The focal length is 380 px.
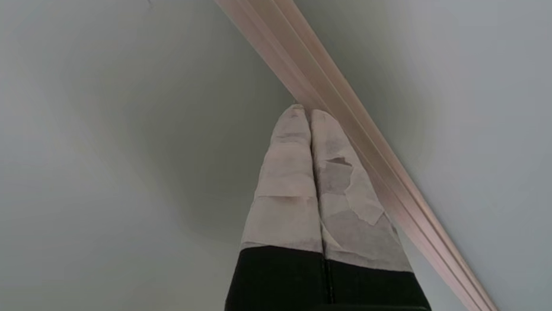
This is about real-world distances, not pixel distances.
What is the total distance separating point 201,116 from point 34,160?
8.8cm

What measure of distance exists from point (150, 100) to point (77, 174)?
0.056 metres

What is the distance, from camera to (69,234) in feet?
0.658

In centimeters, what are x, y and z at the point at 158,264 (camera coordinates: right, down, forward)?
(-6.5, 6.0, 21.1)

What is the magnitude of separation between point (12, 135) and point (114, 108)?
0.050 meters

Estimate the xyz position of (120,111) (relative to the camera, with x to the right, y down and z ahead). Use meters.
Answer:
(-0.078, -0.022, 0.189)

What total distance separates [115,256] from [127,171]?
49mm

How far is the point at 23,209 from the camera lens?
19.2 centimetres

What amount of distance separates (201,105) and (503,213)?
7.55 inches

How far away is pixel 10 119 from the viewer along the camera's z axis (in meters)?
0.181

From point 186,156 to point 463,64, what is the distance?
149 millimetres

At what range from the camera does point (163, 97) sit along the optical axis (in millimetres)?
187

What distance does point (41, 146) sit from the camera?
190mm

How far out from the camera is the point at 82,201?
0.200m

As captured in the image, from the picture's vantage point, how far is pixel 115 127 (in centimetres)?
19.1

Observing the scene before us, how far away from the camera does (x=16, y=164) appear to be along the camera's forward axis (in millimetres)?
185

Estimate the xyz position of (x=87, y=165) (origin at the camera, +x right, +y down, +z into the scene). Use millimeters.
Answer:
(-97, 5, 196)

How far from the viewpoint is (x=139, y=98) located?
18.7 cm
